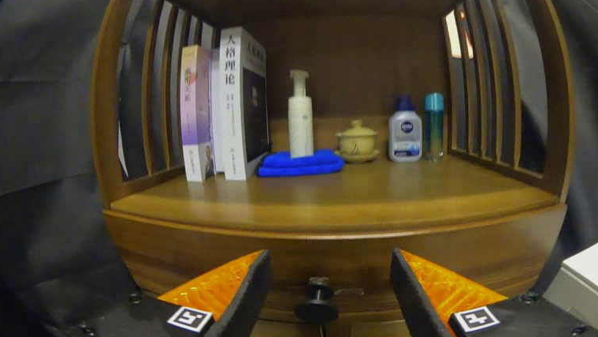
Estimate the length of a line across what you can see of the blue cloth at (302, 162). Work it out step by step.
Real size ≈ 12.9 cm
Edge pixels: (261, 166), (342, 160)
Size in pixels = √((342 - 261)² + (166 - 160)²) = 81 px
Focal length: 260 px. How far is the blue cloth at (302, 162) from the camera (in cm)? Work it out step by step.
Distance from the camera = focal length · real size / size in pixels = 260 · 12.9 / 81 = 41.4 cm
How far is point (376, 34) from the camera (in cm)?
51.9
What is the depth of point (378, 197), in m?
0.29
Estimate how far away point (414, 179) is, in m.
0.36
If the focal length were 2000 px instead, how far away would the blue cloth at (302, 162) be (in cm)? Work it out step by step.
Distance from the camera = focal length · real size / size in pixels = 2000 · 12.9 / 81 = 318.5 cm
